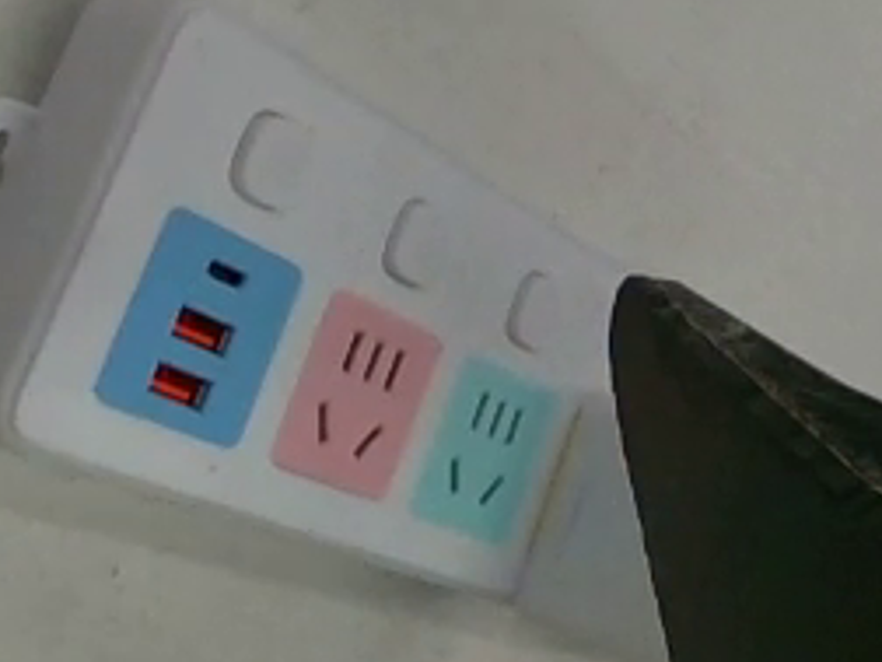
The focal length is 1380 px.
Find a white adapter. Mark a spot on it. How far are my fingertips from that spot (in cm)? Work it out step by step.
Where the fingertips would meet: at (232, 308), depth ≈ 14.9 cm
White adapter: at (243, 299), depth ≈ 23.7 cm
Ahead = object depth - fingertip depth = 23.7 - 14.9 = 8.8 cm
Right of the fingertips ≈ -0.1 cm
Down from the fingertips ≈ 0.8 cm
Straight-line distance = √(ahead² + right² + down²) = √(8.8² + (-0.1)² + 0.8²) = 8.8 cm
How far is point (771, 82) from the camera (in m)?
0.398
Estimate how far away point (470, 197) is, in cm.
27.2
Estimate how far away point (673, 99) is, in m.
0.367
